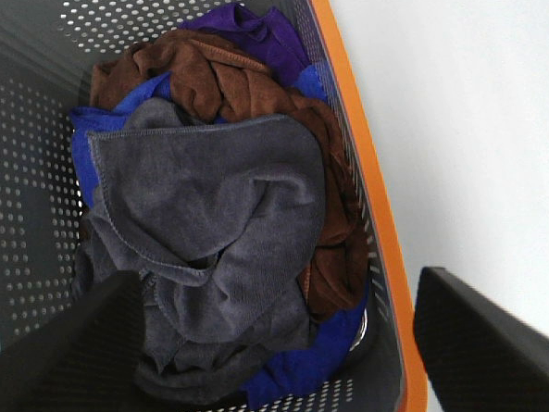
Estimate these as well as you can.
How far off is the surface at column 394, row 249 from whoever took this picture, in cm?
23.4 centimetres.
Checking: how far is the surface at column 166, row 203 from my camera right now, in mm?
373 millimetres.
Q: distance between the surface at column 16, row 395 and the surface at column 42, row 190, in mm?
358 millimetres.
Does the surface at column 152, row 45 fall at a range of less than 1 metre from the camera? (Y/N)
Y.
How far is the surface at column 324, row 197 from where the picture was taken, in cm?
33.1 centimetres.
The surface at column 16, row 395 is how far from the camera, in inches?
2.6 inches.
